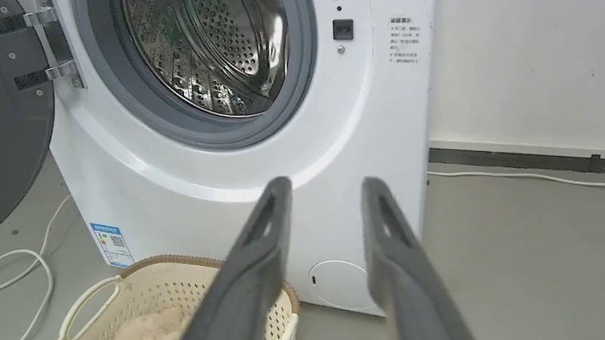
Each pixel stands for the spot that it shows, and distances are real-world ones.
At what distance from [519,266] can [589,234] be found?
0.187 metres

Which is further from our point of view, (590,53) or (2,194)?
(590,53)

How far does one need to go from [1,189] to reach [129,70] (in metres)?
0.240

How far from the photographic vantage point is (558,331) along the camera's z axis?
616mm

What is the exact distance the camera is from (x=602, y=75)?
83.0 cm

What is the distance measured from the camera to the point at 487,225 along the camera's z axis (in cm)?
84.6

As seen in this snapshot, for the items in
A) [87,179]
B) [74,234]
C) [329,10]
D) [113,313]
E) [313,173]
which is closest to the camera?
[329,10]

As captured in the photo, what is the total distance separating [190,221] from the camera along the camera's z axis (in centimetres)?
65.4

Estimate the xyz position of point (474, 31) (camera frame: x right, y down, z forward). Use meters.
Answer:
(0.385, -0.311, 0.867)

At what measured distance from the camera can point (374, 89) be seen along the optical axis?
0.436 meters

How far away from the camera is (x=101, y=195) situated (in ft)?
2.283

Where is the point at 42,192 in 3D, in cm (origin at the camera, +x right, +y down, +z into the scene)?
(-75.6, 6.5, 116.5)

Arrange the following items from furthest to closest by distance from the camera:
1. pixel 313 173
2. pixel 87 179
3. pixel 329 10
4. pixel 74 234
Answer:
pixel 74 234 → pixel 87 179 → pixel 313 173 → pixel 329 10

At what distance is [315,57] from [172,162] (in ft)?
0.965

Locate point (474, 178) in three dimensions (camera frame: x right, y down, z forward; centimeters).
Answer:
(44.0, 1.9, 99.7)

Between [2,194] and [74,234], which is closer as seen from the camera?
[2,194]

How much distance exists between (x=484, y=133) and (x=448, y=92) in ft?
0.471

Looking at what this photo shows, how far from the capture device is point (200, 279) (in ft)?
2.072

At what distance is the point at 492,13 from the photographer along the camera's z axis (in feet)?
2.740

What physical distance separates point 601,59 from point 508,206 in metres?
0.374

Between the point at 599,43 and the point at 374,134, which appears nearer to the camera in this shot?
the point at 374,134

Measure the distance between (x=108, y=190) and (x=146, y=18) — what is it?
0.292m

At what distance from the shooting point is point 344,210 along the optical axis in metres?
0.541
